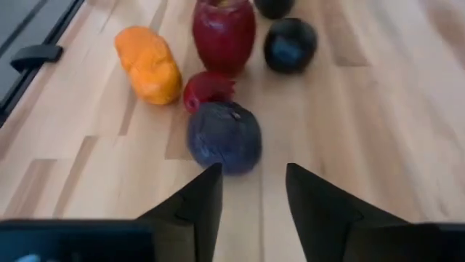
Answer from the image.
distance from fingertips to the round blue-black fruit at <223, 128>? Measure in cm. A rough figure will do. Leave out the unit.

7

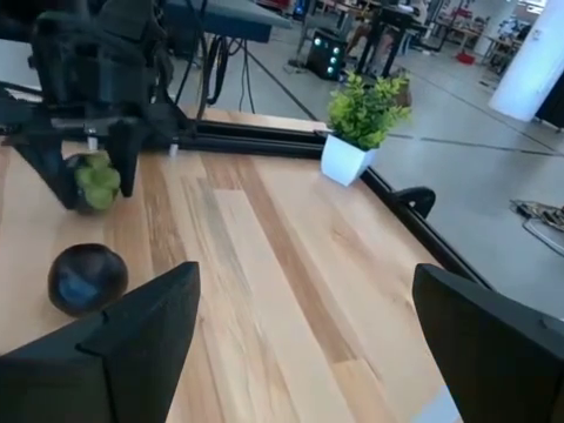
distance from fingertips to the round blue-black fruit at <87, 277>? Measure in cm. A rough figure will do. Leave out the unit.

22

